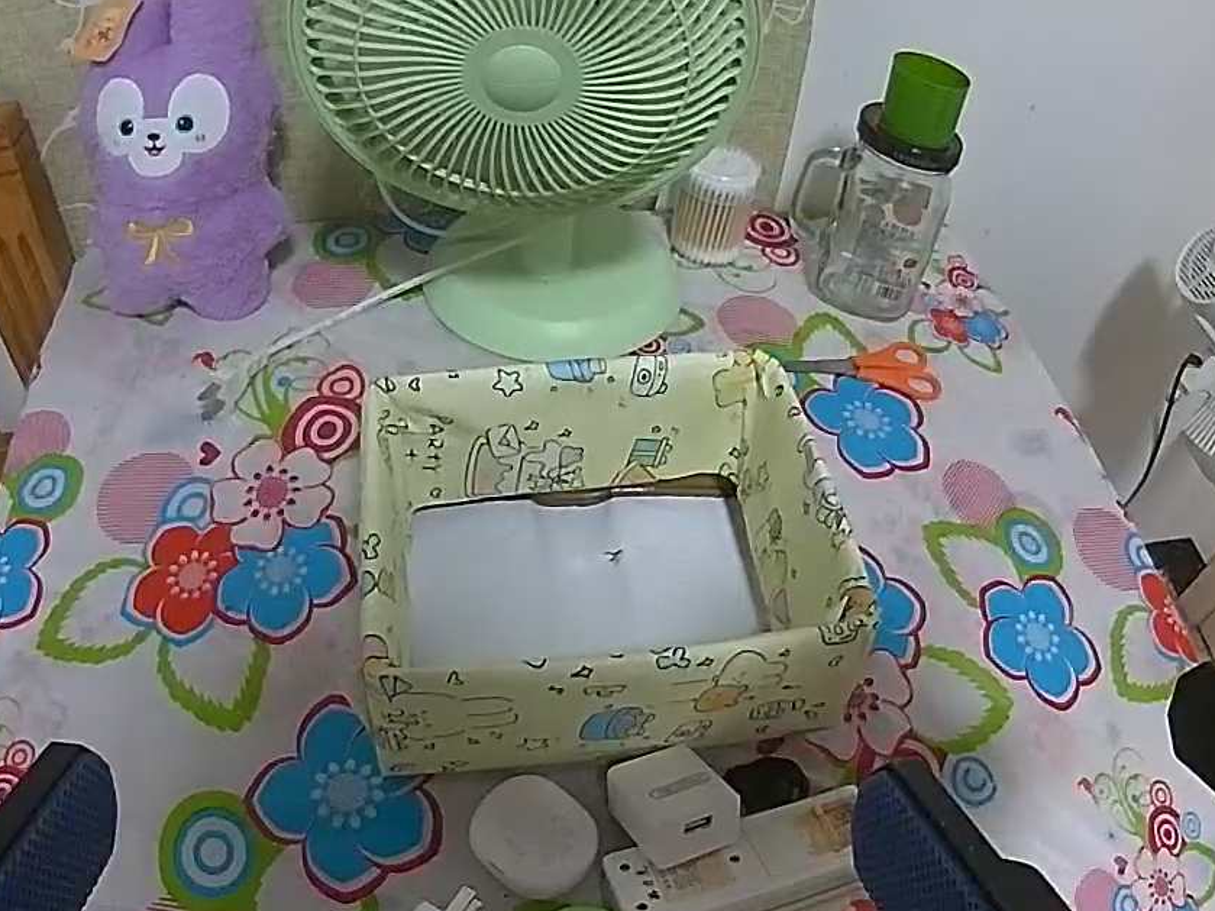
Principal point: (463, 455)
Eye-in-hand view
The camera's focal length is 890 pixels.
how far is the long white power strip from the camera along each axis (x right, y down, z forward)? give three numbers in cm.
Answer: (9.7, 15.3, 32.0)
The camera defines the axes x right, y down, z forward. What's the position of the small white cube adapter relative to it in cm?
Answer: (7.6, 12.1, 33.4)
